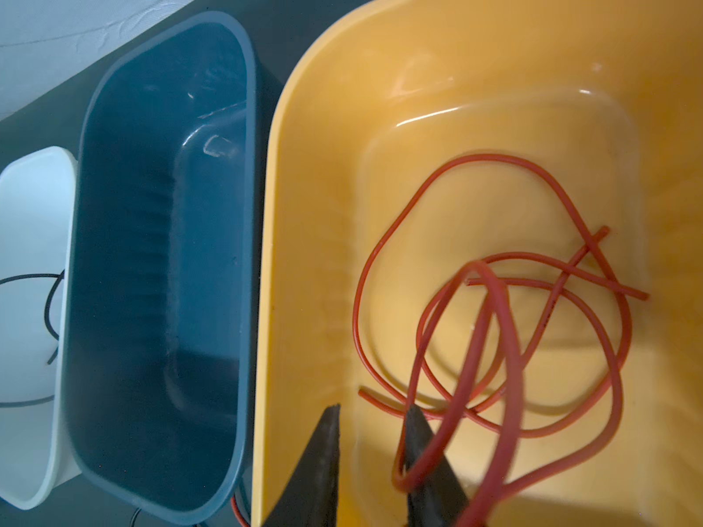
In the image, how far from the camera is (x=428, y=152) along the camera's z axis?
160 millimetres

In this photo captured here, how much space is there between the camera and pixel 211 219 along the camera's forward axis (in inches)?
9.66

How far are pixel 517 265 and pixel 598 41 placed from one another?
0.088 m

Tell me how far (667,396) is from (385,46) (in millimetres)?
174

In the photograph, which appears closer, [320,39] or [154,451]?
[320,39]

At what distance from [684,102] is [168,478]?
28.4 centimetres

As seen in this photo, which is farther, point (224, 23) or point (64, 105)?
point (64, 105)

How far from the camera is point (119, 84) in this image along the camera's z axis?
0.210 m

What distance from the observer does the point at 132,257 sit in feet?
0.778

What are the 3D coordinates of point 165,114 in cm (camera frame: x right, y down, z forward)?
(-14.2, -10.8, 23.5)

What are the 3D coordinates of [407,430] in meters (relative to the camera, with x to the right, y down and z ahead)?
(0.016, 0.043, 0.082)

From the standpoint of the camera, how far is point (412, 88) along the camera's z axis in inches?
5.74

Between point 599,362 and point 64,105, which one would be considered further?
point 64,105

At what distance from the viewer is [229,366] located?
0.741ft

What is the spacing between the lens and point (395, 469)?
15.8cm

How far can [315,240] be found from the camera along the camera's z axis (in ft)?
0.502

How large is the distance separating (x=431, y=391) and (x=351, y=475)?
0.212 feet

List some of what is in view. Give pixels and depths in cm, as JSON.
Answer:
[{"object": "yellow tub", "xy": [493, 207], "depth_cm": 14.4}, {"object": "yellow bin", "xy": [323, 136], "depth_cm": 14.9}]
